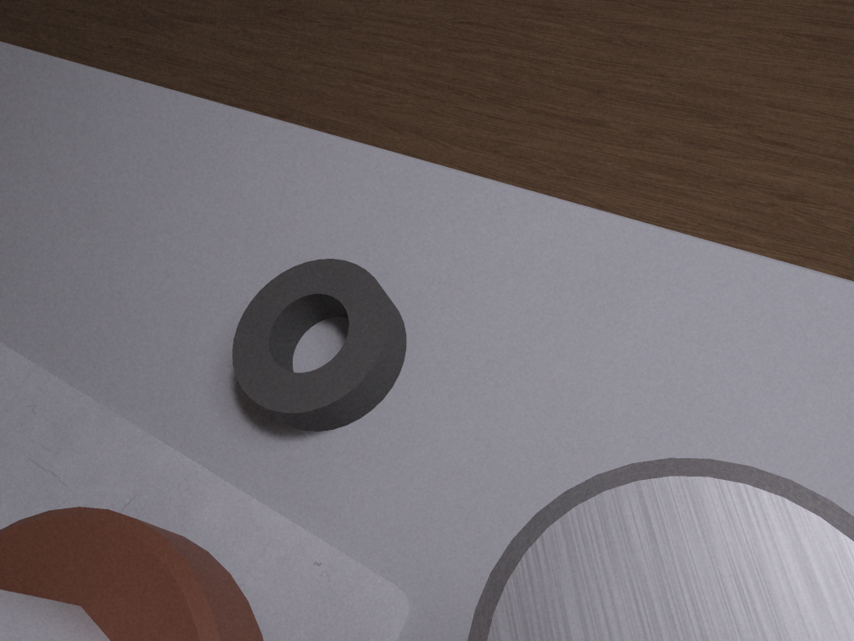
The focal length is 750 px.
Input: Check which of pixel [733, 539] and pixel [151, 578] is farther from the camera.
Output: pixel [151, 578]
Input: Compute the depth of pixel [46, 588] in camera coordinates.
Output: ~238 mm
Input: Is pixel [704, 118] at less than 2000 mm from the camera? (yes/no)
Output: yes
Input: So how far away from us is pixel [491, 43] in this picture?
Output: ~1240 mm
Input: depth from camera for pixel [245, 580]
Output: ~257 mm
